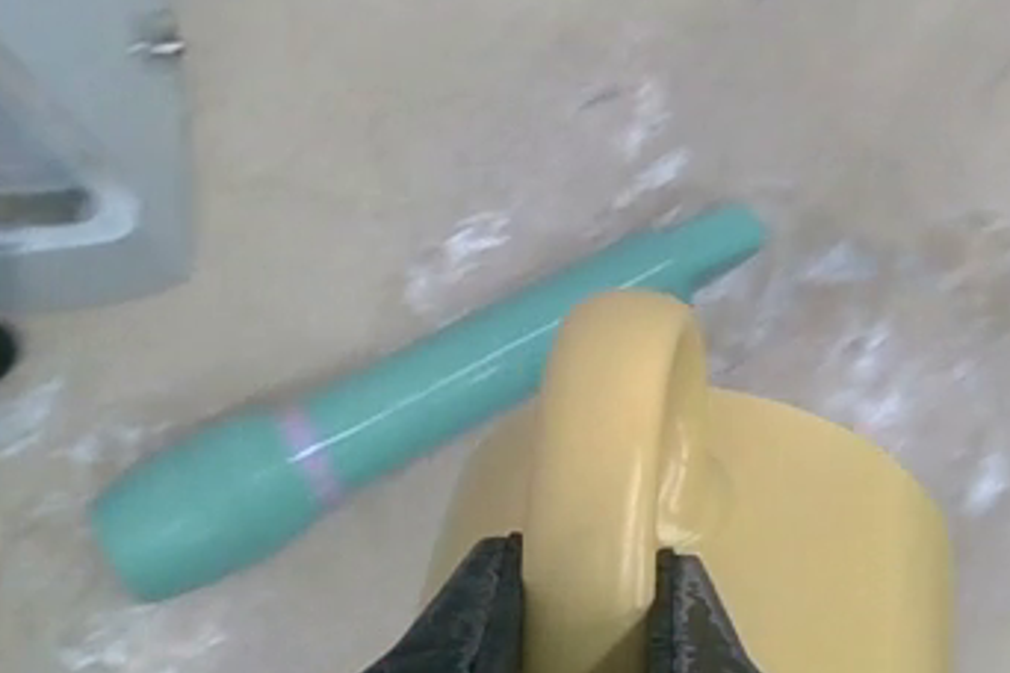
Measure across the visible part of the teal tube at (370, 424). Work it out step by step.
Physical span ≈ 23.5 cm
Endpoints: (106, 557), (764, 228)
Span in pixels = √((764 - 106)² + (557 - 228)²) = 736 px
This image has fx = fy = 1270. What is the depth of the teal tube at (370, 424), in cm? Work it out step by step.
Depth = focal length · physical span / span in pixels = 1270 · 23.5 / 736 = 40.6 cm
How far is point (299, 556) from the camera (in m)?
0.421
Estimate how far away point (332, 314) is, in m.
0.426
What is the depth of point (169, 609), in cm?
41.0
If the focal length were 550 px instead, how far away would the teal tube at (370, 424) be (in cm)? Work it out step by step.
Depth = focal length · physical span / span in pixels = 550 · 23.5 / 736 = 17.6 cm
